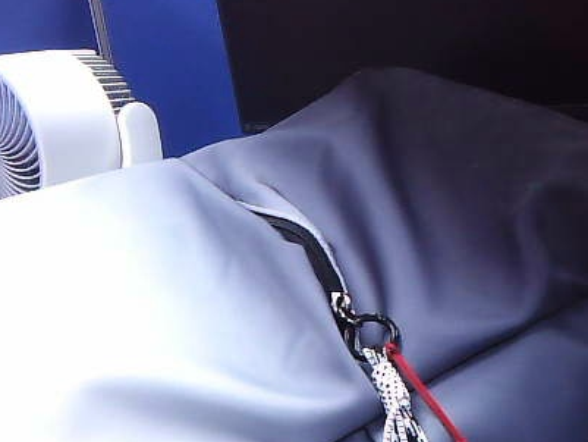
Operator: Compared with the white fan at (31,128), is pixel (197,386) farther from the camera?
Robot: No.
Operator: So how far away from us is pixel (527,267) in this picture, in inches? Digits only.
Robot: 11.5
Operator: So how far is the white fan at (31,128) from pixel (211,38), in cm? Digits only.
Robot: 31.3
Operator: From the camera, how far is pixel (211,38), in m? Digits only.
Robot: 0.988
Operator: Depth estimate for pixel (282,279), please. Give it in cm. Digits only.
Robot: 30.3
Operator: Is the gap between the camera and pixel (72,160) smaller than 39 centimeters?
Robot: No.
